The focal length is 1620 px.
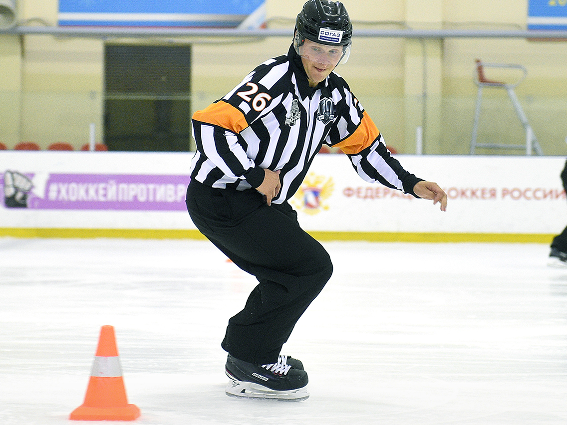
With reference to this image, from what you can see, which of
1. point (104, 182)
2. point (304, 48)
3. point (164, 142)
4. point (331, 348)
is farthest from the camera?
point (164, 142)

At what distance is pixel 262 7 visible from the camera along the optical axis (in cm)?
2397

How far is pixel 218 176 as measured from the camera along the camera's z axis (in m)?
4.79

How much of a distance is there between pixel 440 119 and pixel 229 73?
19.9 ft

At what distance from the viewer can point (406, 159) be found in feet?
61.1

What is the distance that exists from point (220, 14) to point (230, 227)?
19325 mm

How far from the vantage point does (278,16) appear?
78.7 feet

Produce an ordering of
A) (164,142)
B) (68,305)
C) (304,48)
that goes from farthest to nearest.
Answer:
(164,142), (68,305), (304,48)

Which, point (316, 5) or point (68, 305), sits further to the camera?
point (68, 305)

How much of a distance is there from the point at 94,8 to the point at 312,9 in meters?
19.6

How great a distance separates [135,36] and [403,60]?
4.00m

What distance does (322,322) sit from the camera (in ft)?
26.0

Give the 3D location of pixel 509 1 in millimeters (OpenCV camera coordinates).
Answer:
(3342, -3115, 23874)

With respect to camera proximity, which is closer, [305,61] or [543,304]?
[305,61]

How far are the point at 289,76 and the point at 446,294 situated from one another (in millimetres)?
5522

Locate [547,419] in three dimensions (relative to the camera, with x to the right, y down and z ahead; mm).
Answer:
(741, 582, 4542)

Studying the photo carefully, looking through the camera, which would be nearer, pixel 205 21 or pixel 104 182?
pixel 104 182

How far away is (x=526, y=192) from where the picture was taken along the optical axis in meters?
18.1

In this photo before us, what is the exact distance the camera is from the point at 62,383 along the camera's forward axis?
17.3 ft

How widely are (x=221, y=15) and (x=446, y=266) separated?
1121 centimetres

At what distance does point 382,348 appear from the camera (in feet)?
22.0

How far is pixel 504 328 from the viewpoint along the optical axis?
773cm

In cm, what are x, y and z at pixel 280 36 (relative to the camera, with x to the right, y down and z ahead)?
(-4, -261, 2403)
